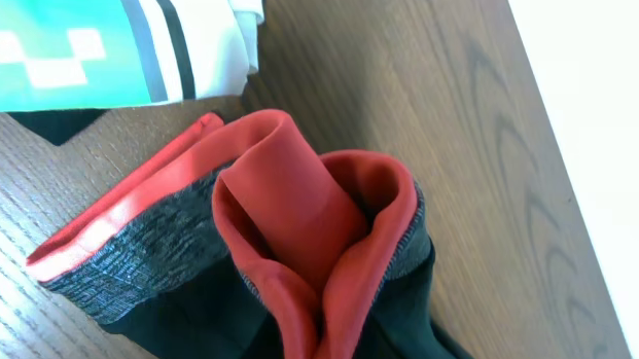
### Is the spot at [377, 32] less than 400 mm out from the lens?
yes

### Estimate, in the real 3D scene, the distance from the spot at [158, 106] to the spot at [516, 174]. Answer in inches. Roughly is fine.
15 in

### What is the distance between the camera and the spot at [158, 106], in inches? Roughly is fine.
8 in

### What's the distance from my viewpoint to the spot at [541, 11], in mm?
359 mm

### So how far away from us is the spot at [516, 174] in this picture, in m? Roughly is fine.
0.40 m

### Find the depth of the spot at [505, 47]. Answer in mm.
378 mm

